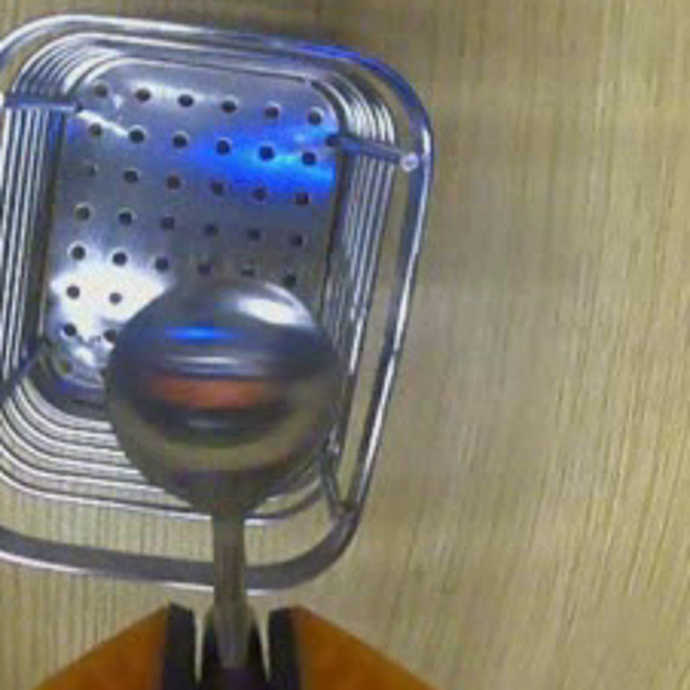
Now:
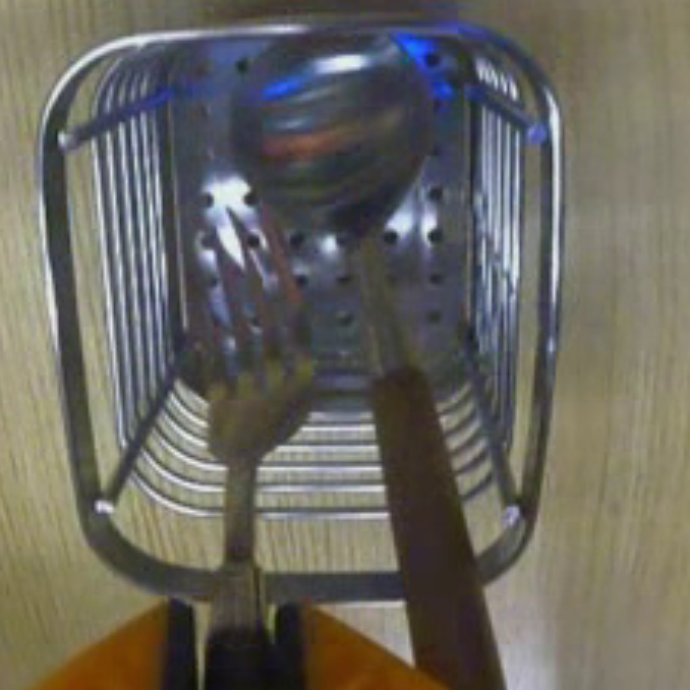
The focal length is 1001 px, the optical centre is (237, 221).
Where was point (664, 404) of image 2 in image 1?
[468, 472]
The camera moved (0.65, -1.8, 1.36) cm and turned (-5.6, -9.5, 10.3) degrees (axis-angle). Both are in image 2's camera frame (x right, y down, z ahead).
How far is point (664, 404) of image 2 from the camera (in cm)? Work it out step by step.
Match in image 1: (468, 472)
Lens distortion: too large to triangulate
Depth ≈ 25.0 cm
